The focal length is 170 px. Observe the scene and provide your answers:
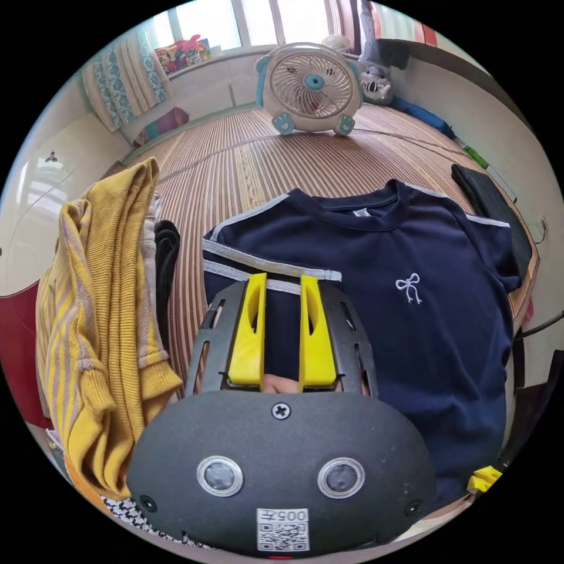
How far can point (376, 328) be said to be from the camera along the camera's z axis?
6.05 inches

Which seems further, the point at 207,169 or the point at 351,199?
the point at 207,169

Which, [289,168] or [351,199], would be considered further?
[289,168]

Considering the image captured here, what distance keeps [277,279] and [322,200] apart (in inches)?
5.35

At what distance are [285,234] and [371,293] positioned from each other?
121 millimetres

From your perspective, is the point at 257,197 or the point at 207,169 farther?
the point at 207,169

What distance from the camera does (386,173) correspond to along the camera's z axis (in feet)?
0.820

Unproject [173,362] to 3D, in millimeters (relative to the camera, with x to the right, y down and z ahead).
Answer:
(-129, 91, 155)

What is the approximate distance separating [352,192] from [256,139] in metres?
0.321

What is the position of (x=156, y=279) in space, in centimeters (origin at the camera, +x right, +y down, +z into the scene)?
(-15.8, -0.6, 17.0)

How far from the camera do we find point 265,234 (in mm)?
195

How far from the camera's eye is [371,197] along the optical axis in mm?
217

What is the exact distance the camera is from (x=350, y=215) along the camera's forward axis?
200mm

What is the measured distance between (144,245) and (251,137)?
17.42 inches

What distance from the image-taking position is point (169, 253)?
192mm

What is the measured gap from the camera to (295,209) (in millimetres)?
200

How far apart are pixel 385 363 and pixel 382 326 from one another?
39 millimetres

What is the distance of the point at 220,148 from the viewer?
1.136ft

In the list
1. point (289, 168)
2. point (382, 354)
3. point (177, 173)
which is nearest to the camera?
point (382, 354)

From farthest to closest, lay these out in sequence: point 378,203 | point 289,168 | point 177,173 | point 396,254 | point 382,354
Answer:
point 177,173 → point 289,168 → point 378,203 → point 396,254 → point 382,354

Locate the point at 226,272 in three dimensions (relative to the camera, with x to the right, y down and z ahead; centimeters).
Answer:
(-6.5, -1.4, 18.2)

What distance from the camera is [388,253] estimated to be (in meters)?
0.182

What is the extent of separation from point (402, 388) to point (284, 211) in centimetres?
24.9
